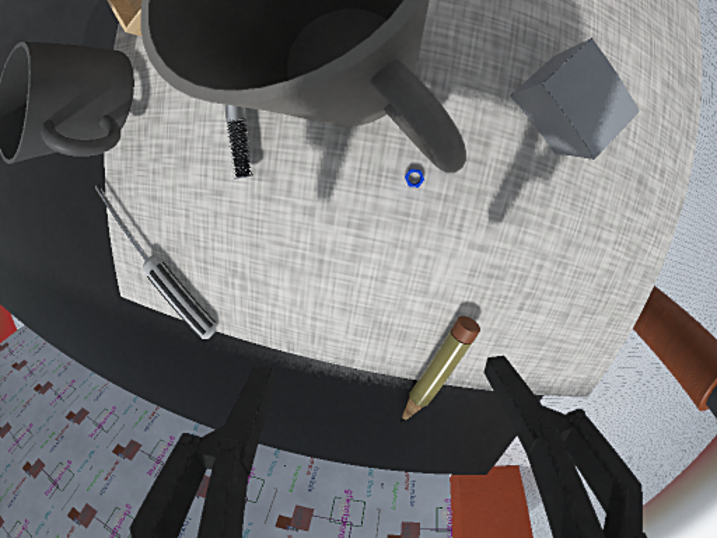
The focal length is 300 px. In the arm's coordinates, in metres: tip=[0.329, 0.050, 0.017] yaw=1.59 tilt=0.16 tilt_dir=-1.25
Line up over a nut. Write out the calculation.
Nut: at (419, 182)
Spot straight below the gripper: (390, 288)
Error right in the picture ≈ 0.015 m
Error up in the picture ≈ 0.067 m
Picture right, in the arm's axes = (cos(yaw), sin(yaw)) = (cos(1.59), sin(1.59)) = (-0.019, 1.000)
Picture up, in the arm's axes = (-sin(yaw), cos(yaw)) = (-1.000, -0.019)
Move = error right × picture right + error up × picture up = 0.015 × (-0.019, 1.000) + 0.067 × (-1.000, -0.019) = (-0.067, 0.014) m
Goal = tip + move = (0.329, 0.050) + (-0.067, 0.014) = (0.262, 0.064) m
Length of the move = √((-0.067)² + 0.014²) = 0.068 m
Lined up before moving (within 0.02 m)? 0.068 ≥ 0.02, so no
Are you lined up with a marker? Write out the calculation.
Marker: at (441, 364)
Spot straight below the gripper: (390, 288)
Error right in the picture ≈ 0.037 m
Error up in the picture ≈ -0.049 m
Picture right, in the arm's axes = (cos(yaw), sin(yaw)) = (cos(1.59), sin(1.59)) = (-0.019, 1.000)
Picture up, in the arm's axes = (-sin(yaw), cos(yaw)) = (-1.000, -0.019)
Move = error right × picture right + error up × picture up = 0.037 × (-0.019, 1.000) + (-0.049) × (-1.000, -0.019) = (0.048, 0.038) m
Goal = tip + move = (0.329, 0.050) + (0.048, 0.038) = (0.377, 0.088) m
Length of the move = √(0.048² + 0.038²) = 0.061 m
Lined up (within 0.02 m)? 0.061 ≥ 0.02, so no
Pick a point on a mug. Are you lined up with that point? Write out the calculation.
Mug: at (301, 48)
Spot straight below the gripper: (390, 288)
Error right in the picture ≈ -0.048 m
Error up in the picture ≈ 0.146 m
Picture right, in the arm's axes = (cos(yaw), sin(yaw)) = (cos(1.59), sin(1.59)) = (-0.019, 1.000)
Picture up, in the arm's axes = (-sin(yaw), cos(yaw)) = (-1.000, -0.019)
Move = error right × picture right + error up × picture up = -0.048 × (-0.019, 1.000) + 0.146 × (-1.000, -0.019) = (-0.145, -0.051) m
Goal = tip + move = (0.329, 0.050) + (-0.145, -0.051) = (0.184, -0.001) m
Length of the move = √((-0.145)² + (-0.051)²) = 0.154 m
Lined up (within 0.02 m)? 0.154 ≥ 0.02, so no
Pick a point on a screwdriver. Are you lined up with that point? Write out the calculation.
Screwdriver: at (168, 285)
Spot straight below the gripper: (390, 288)
Error right in the picture ≈ -0.165 m
Error up in the picture ≈ 0.000 m
Picture right, in the arm's axes = (cos(yaw), sin(yaw)) = (cos(1.59), sin(1.59)) = (-0.019, 1.000)
Picture up, in the arm's axes = (-sin(yaw), cos(yaw)) = (-1.000, -0.019)
Move = error right × picture right + error up × picture up = -0.165 × (-0.019, 1.000) + 0.000 × (-1.000, -0.019) = (0.003, -0.165) m
Goal = tip + move = (0.329, 0.050) + (0.003, -0.165) = (0.332, -0.115) m
Length of the move = √(0.003² + (-0.165)²) = 0.165 m
Lined up (within 0.02 m)? 0.165 ≥ 0.02, so no
